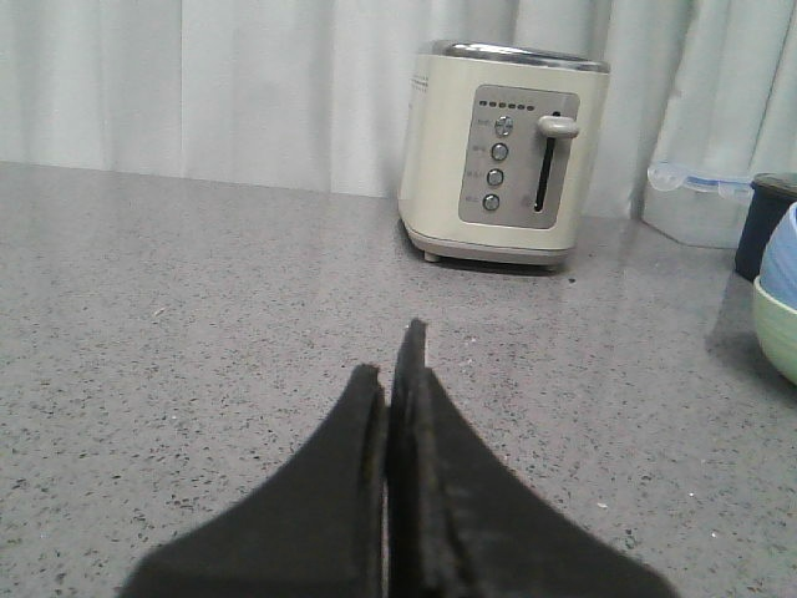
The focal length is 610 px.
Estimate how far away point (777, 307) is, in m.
0.349
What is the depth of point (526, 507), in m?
0.072
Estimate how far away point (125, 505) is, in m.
0.228
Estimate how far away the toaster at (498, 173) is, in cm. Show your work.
Physical size ≈ 16.9 cm
Edge pixels: (489, 261), (513, 48)
Size in pixels = √((513 - 489)² + (261 - 48)²) = 214 px
Distance = focal length × physical size / size in pixels = 610 × 16.9 / 214 = 48.2 cm
